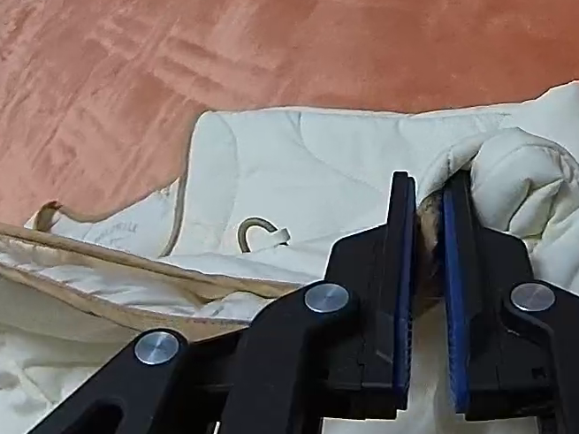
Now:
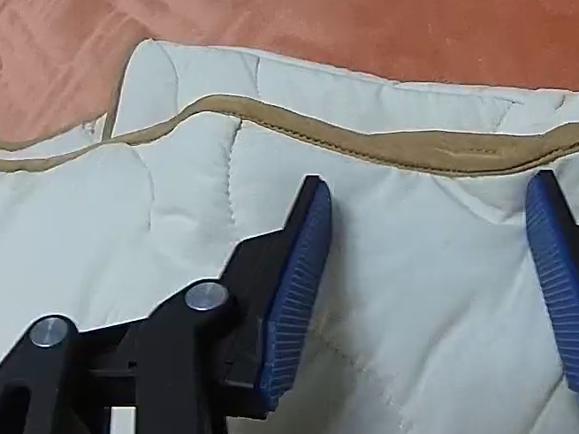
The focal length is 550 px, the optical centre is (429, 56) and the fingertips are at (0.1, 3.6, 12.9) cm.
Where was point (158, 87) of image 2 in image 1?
[219, 149]
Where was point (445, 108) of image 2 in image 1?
[450, 128]
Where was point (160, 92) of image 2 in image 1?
[221, 152]
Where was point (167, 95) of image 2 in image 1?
[228, 154]
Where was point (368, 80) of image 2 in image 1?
[389, 117]
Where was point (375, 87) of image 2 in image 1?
[393, 122]
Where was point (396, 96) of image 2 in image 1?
[411, 126]
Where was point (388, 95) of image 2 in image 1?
[404, 125]
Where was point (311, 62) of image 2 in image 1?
[345, 110]
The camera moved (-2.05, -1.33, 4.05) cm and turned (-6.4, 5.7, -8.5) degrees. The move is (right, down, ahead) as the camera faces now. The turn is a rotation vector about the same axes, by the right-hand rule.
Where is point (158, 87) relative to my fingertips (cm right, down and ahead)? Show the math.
Match in image 1: (219, 149)
Lens distortion: significant, but it mostly cancels in the depth
Without the rotation = (219, 149) rotated by (6.4, -5.7, 8.5) degrees = (149, 52)
Disparity in y = 52 - 87 = -35 px
Pixels from centre = 52 - 56 = -4 px
Depth = (focal length × move down - pixels from centre × move ahead) / disparity = (550 × (-1.33) - (-4) × 4.05) / (-35) = (-731.5 - (-16.2)) / (-35) = -715.3 / (-35) = 20.4 cm
Right of the camera ≈ -11.0 cm
Down from the camera ≈ 1.3 cm
From the fingertips = (right, down, depth) - fingertips = (-11.0, 1.3, 20.4) - (0.1, 3.6, 12.9) = (-11.1, -2.3, 7.5) cm
Would the fingertips close on that exact spot? no
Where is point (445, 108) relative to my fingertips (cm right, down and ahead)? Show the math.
Match in image 1: (450, 128)
Lens distortion: small
Without the rotation = (450, 128) rotated by (6.4, -5.7, 8.5) degrees = (389, 65)
Disparity in x = 389 - 445 = -56 px
Pixels from centre = 389 - 429 = -40 px
Depth = (focal length × move right - pixels from centre × move ahead) / disparity = (550 × (-2.05) - (-40) × 4.05) / (-56) = (-1127.5 - (-162)) / (-56) = -965.5 / (-56) = 17.2 cm
Right of the camera = (x - centre x) × depth / focal length = (445 - 429) × 17.2 / 550 = 0.5 cm
Down from the camera = (y - centre y) × depth / focal length = (108 - 56) × 17.2 / 550 = 1.6 cm
From the fingertips = (right, down, depth) - fingertips = (0.5, 1.6, 17.2) - (0.1, 3.6, 12.9) = (0.4, -2.0, 4.3) cm
Would the fingertips close on that exact spot? no
